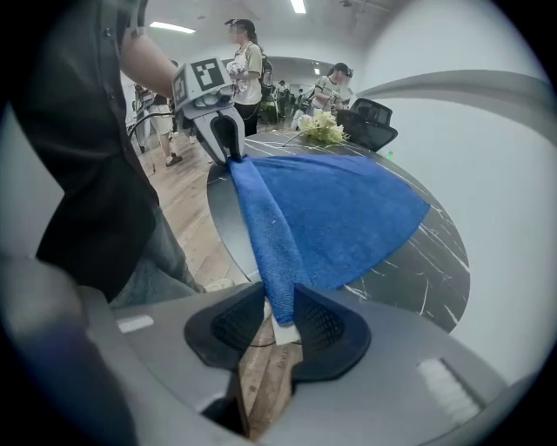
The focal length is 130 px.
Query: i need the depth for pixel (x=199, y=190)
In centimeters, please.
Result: 127.1 centimetres
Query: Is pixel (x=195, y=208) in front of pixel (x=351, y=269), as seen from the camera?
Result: no
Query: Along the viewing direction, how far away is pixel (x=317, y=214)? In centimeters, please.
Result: 18.0 centimetres
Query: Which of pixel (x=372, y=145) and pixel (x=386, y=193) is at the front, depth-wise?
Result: pixel (x=386, y=193)
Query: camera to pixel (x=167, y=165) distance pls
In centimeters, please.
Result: 153.4 centimetres
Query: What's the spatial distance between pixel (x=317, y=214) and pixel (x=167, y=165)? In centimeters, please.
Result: 239.1 centimetres
